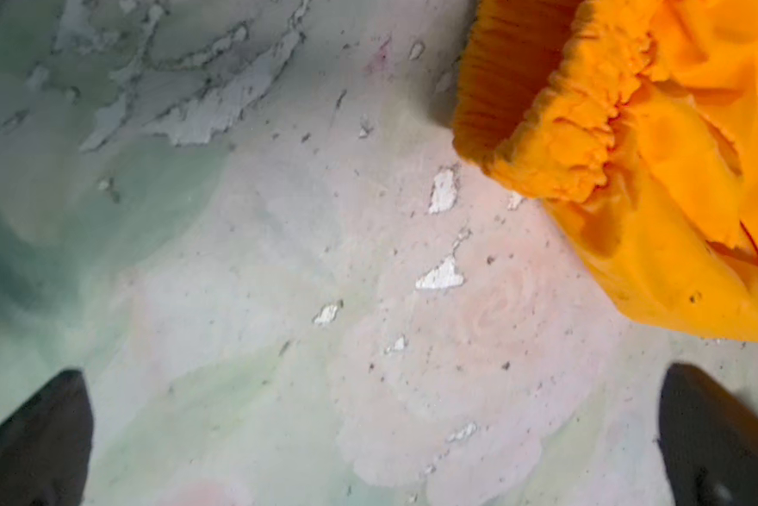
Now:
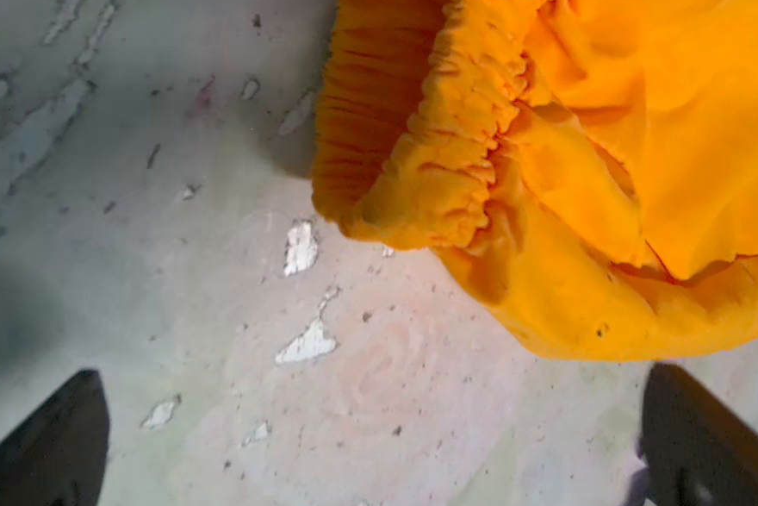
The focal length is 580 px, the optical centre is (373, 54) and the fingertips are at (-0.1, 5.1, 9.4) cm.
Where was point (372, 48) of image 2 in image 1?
[513, 17]
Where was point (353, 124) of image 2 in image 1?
[491, 83]
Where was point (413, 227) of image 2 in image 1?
[542, 174]
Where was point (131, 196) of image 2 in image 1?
[322, 131]
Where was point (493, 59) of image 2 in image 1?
[625, 32]
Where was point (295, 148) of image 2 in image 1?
[444, 103]
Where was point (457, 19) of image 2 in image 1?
out of view
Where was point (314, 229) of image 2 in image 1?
[455, 176]
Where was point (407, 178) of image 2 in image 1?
[545, 126]
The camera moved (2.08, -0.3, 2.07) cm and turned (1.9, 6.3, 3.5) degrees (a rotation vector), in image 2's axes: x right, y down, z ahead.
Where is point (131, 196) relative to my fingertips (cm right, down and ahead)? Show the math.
Same point in image 1: (322, 131)
Lens distortion: small
With the camera's turn undone = (322, 131) rotated by (-1.9, -6.3, -3.5) degrees = (262, 157)
Shift in x = 262 − 131 = 131 px
Pixels from centre = 262 − 373 = -111 px
Depth = (focal length × move right − pixels from centre × move ahead) ÷ shift = (580 × 2.08 − (-111) × 2.07) ÷ 131 = (1206.4 − (-229.77)) ÷ 131 = 1436.17 ÷ 131 = 11.0 cm
Right of the camera ≈ -4.6 cm
Down from the camera ≈ 2.5 cm
Offset = (right, down, depth) − fingertips = (-4.6, 2.5, 11.0) − (-0.1, 5.1, 9.4) = (-4.5, -2.6, 1.6) cm
Between the fingers? no
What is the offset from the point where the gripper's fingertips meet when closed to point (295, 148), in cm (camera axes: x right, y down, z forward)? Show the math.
Same point in image 1: (444, 103)
Lens distortion: small
With the camera's turn undone = (444, 103) rotated by (-1.9, -6.3, -3.5) degrees = (383, 120)
Shift in x = 383 − 295 = 88 px
Pixels from centre = 383 − 373 = 10 px
Depth = (focal length × move right − pixels from centre × move ahead) ÷ shift = (580 × 2.08 − 10 × 2.07) ÷ 88 = (1206.4 − 20.7) ÷ 88 = 1185.7 ÷ 88 = 13.5 cm
Right of the camera ≈ -1.8 cm
Down from the camera ≈ 2.0 cm
Offset = (right, down, depth) − fingertips = (-1.8, 2.0, 13.5) − (-0.1, 5.1, 9.4) = (-1.7, -3.1, 4.1) cm
Between the fingers? no
